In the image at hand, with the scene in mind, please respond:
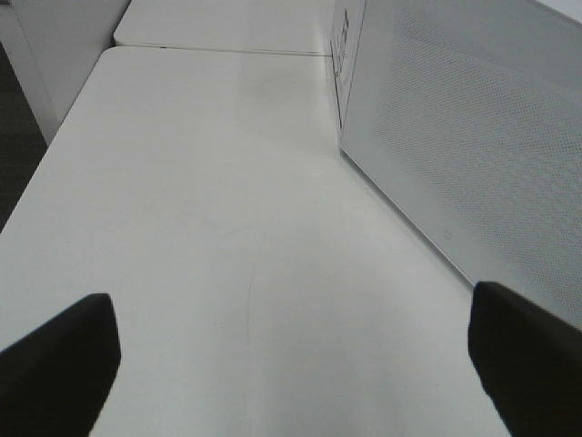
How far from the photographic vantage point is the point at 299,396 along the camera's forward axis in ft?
1.106

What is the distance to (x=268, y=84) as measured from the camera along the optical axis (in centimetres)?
61.6

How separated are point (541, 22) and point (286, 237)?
268 mm

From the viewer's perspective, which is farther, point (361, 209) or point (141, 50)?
point (141, 50)

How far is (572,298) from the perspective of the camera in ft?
1.053

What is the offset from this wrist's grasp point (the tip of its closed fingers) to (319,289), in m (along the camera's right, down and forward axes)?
(0.027, 0.050, 0.280)

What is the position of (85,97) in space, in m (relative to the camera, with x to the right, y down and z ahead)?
(-0.259, -0.128, 0.575)

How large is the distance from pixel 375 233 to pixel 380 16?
20.1cm

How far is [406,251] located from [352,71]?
0.627 feet

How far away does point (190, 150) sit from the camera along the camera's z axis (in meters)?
0.518

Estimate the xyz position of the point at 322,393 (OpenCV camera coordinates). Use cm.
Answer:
(2.5, 14.7, 34.0)

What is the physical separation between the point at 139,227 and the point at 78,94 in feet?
0.820

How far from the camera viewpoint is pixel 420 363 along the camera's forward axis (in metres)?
0.360

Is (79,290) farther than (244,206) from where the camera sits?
No

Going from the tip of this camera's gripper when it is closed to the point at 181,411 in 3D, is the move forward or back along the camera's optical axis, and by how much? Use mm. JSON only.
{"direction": "forward", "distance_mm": 206}

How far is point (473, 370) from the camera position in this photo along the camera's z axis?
35.9cm

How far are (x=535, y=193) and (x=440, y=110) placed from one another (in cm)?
9.9

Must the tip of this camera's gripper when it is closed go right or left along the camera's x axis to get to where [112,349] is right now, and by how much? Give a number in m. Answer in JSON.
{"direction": "left", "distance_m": 0.046}

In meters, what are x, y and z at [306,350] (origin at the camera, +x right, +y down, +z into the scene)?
(0.013, 0.122, 0.362)

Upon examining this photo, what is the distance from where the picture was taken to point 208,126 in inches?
21.66

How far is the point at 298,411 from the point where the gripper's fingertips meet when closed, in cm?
24.3

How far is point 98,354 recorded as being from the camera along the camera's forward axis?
109 mm

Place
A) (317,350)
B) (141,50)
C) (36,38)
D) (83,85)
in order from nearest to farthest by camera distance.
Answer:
(317,350) → (36,38) → (83,85) → (141,50)

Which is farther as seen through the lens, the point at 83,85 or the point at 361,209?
the point at 83,85

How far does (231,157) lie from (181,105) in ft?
0.392

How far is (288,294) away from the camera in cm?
39.6

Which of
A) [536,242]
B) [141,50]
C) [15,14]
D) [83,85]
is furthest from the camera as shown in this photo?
[141,50]
